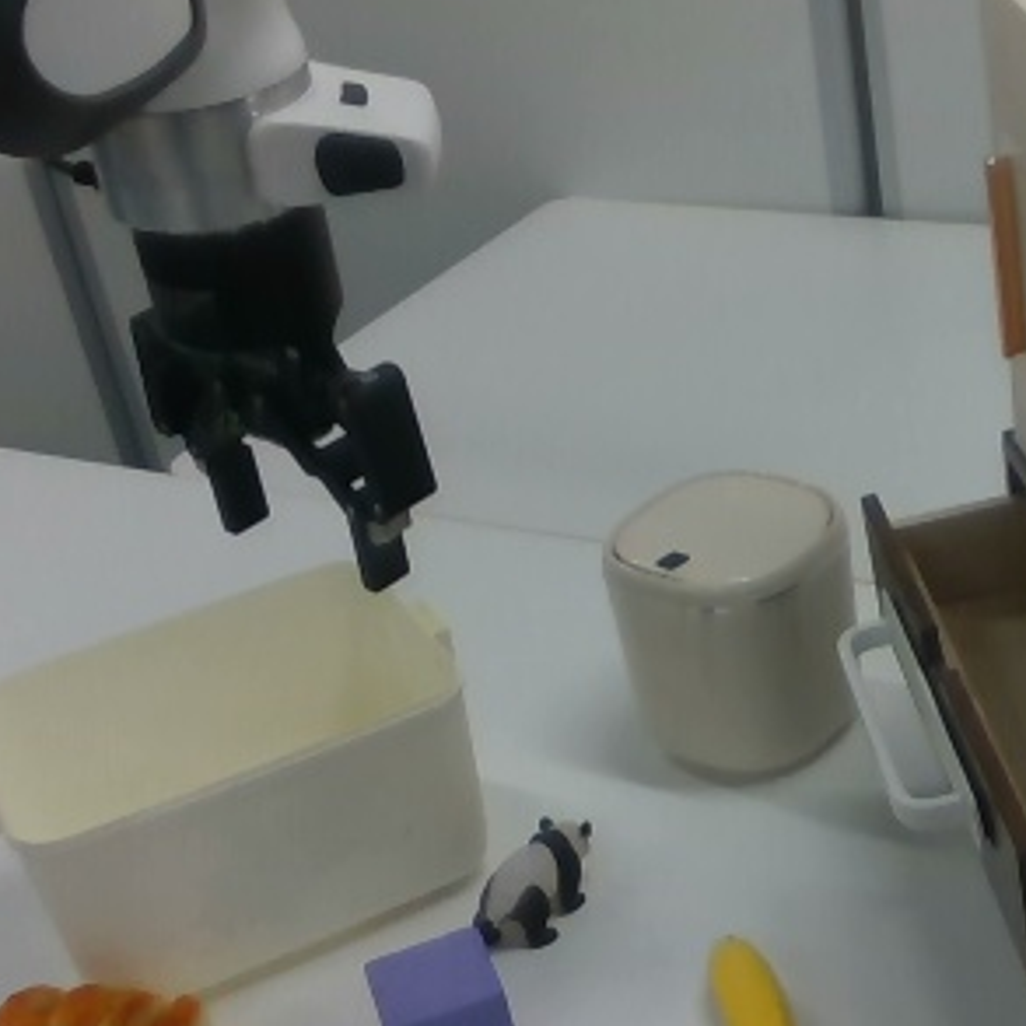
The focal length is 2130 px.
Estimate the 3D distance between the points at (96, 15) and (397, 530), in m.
0.256
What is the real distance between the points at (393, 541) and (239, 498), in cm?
10.0
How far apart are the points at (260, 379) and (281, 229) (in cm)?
7.0
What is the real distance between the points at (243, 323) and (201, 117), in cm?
8.6
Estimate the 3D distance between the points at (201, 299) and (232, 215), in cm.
4.1
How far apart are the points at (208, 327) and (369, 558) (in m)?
0.118
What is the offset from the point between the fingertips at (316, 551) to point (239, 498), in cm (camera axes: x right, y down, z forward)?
-3.7, -2.4, 1.3
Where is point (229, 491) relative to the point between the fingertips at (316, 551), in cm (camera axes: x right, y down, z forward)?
-4.0, -2.7, 0.7
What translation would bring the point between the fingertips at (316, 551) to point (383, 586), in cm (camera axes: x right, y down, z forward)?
3.5, 1.7, -3.1
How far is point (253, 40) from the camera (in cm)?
78.0
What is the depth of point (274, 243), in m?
0.821
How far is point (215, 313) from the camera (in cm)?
82.8
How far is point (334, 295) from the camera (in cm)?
85.8
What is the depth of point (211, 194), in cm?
79.4
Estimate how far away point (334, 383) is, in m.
0.852
